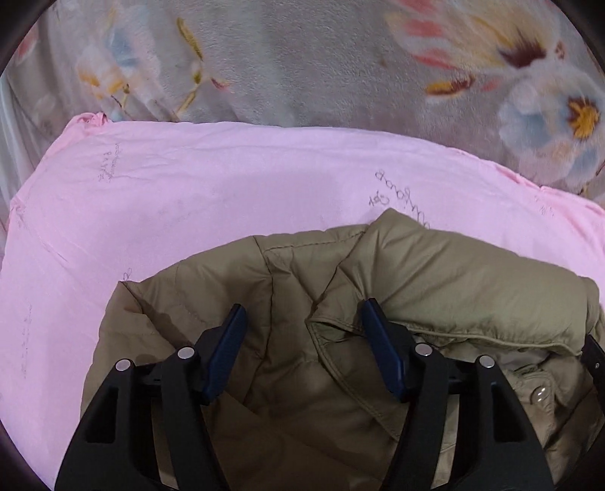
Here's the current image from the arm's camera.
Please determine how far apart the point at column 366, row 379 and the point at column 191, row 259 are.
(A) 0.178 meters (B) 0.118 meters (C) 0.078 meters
B
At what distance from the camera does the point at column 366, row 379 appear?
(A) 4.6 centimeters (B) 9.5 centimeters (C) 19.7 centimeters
B
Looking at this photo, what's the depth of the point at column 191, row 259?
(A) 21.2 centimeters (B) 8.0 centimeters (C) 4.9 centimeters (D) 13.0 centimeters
D
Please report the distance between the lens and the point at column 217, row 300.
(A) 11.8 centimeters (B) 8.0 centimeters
A
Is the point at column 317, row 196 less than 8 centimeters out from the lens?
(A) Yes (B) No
B
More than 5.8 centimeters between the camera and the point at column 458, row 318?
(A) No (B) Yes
B
